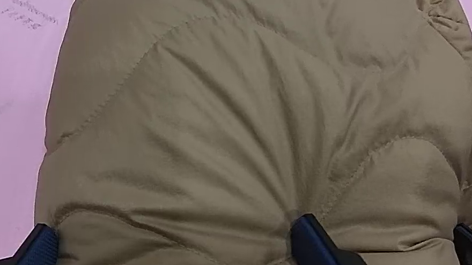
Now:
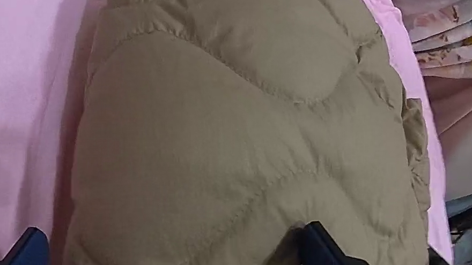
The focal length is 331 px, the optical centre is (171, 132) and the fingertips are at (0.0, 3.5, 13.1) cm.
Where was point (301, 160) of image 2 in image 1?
[192, 12]
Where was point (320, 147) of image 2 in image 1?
out of view
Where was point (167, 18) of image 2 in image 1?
out of view
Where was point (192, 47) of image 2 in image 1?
out of view
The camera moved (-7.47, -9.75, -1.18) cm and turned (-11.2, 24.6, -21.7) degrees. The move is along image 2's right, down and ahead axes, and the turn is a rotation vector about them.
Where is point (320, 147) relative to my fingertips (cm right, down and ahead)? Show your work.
In image 1: out of view, so can't triangulate
Estimated depth: about 12.6 cm
Right of the camera: about 6.1 cm
Down from the camera: about 0.6 cm
From the fingertips = (right, down, depth) - fingertips = (6.1, 0.6, 12.6) - (0.0, 3.5, 13.1) = (6.1, -2.9, -0.5) cm
Between the fingers? no
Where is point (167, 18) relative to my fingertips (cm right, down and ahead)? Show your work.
In image 1: out of view, so can't triangulate
Estimated depth: about 13.9 cm
Right of the camera: about -0.2 cm
Down from the camera: about -5.0 cm
From the fingertips = (right, down, depth) - fingertips = (-0.2, -5.0, 13.9) - (0.0, 3.5, 13.1) = (-0.2, -8.5, 0.8) cm
Between the fingers? no
